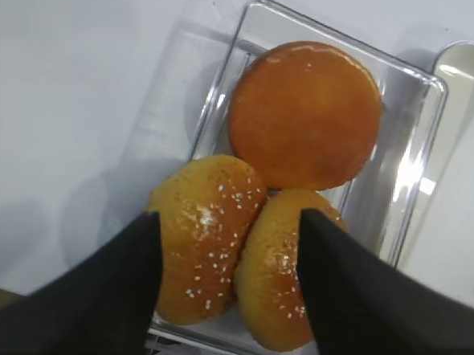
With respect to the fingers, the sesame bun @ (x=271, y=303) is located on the right.
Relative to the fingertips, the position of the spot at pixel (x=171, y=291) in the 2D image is lower.
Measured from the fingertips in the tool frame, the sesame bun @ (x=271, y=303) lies 0.022 m right, 0.066 m down and 0.055 m forward.
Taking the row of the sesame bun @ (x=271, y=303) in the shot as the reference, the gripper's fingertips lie above it.
